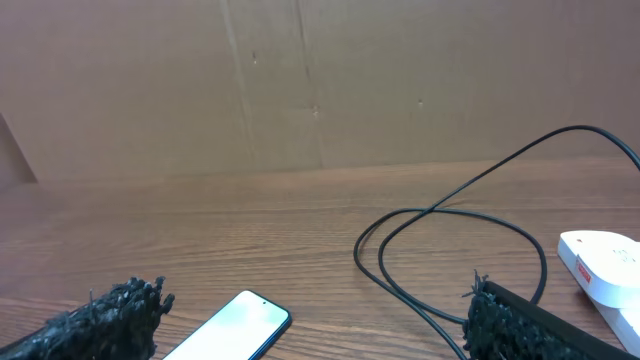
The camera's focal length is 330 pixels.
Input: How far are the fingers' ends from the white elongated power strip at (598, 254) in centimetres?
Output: The gap is 32.2 centimetres.
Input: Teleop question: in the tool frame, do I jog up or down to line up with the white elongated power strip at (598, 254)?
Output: The gripper should go down.
